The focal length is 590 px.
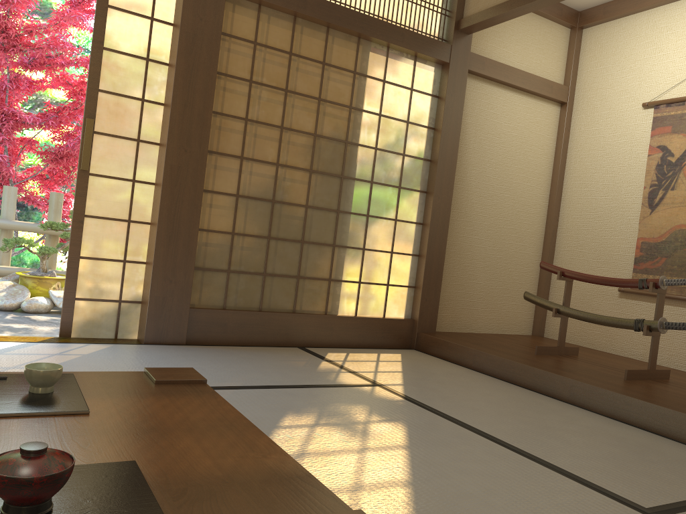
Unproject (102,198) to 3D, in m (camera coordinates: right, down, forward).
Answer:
(-1.45, -0.35, 3.58)

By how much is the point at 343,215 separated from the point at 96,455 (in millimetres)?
3412

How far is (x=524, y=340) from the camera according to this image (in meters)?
4.91

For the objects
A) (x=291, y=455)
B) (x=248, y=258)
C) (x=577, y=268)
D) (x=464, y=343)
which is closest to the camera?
(x=291, y=455)

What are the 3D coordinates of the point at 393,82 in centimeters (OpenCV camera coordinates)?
(38, -130, 443)

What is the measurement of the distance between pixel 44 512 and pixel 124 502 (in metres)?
0.10

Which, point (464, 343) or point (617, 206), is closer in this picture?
point (464, 343)

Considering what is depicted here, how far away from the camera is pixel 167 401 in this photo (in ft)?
4.30

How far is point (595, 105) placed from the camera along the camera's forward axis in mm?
5090

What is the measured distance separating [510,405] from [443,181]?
6.67 feet

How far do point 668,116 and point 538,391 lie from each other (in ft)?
8.05

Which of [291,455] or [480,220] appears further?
[480,220]

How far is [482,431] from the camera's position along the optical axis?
8.46ft

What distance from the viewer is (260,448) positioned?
1.09 m

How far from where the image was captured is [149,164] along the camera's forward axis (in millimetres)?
3701

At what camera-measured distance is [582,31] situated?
5271 mm

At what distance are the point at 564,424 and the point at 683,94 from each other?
116 inches

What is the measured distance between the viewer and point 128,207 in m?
3.66

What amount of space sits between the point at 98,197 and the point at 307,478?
3.03 meters

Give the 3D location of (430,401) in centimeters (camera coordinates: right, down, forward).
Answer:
(44, 73, 300)

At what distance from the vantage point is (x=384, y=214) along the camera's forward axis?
14.7 ft

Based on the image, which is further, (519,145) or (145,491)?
(519,145)

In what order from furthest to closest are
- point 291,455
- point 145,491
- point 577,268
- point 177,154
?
point 577,268, point 177,154, point 291,455, point 145,491
